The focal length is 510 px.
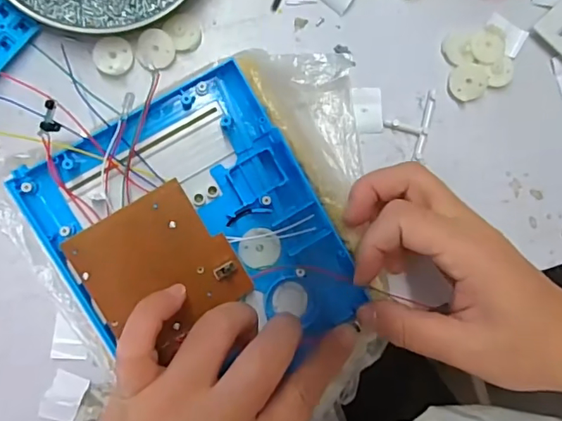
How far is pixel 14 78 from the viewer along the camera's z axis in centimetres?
29.9

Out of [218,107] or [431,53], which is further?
[431,53]

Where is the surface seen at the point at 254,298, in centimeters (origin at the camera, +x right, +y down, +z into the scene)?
(-1.5, 4.8, 29.2)

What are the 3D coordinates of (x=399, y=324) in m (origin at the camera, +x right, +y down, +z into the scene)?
(0.061, 0.057, 0.265)

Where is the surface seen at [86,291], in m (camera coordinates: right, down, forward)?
(-0.101, 0.041, 0.269)

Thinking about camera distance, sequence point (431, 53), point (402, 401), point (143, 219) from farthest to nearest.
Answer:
point (402, 401) > point (431, 53) > point (143, 219)

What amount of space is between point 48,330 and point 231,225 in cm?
12.8

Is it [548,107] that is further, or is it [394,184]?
[548,107]

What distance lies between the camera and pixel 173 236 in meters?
0.272

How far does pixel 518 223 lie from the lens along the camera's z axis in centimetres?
33.5

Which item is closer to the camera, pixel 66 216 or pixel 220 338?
pixel 220 338

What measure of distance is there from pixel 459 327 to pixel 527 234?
121 millimetres

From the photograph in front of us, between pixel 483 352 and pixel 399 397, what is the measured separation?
19.7cm

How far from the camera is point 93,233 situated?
0.869ft

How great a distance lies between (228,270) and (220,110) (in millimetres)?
87

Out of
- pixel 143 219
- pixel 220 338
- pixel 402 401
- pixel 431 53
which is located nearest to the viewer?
pixel 220 338

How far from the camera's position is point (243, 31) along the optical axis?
0.318 meters

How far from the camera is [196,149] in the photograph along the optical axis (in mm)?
277

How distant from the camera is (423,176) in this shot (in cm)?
27.0

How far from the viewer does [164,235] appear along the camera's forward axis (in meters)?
0.271

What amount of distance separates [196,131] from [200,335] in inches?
4.21

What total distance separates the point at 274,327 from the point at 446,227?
0.097 metres

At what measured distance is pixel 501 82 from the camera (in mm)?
324
